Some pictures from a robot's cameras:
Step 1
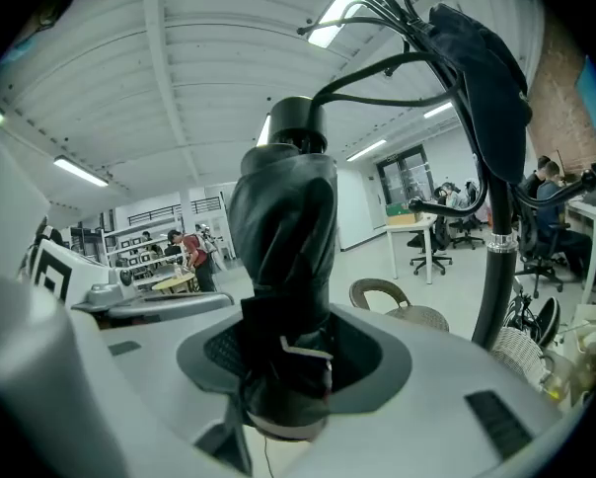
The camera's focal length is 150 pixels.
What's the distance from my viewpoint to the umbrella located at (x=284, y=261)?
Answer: 0.07m
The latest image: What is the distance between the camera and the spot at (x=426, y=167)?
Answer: 3.35m
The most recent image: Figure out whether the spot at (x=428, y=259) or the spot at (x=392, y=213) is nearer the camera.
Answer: the spot at (x=428, y=259)
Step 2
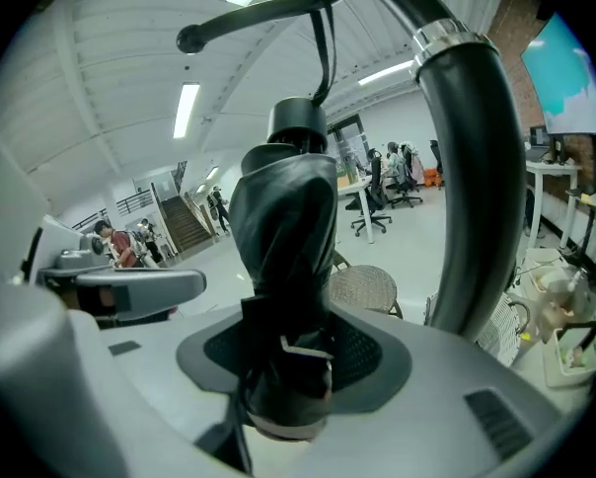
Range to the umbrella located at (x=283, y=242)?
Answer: 0.07m
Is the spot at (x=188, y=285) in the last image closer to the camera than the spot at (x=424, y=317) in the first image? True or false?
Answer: true
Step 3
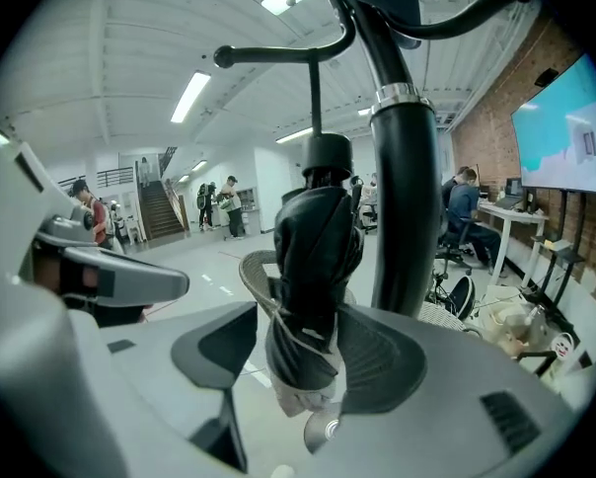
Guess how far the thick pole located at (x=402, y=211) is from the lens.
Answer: 0.09m
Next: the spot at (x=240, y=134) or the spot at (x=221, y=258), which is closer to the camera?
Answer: the spot at (x=221, y=258)
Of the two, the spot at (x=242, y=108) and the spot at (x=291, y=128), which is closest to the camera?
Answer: the spot at (x=242, y=108)
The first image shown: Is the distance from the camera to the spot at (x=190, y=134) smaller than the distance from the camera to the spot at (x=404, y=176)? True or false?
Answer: true
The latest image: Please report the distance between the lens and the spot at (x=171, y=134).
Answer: 2.41m
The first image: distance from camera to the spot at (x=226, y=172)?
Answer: 3.64m
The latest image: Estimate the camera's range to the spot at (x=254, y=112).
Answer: 2.51m
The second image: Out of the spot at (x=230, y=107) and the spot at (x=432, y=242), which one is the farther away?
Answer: the spot at (x=230, y=107)
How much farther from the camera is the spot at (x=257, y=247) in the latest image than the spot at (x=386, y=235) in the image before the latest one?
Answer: 1.20m
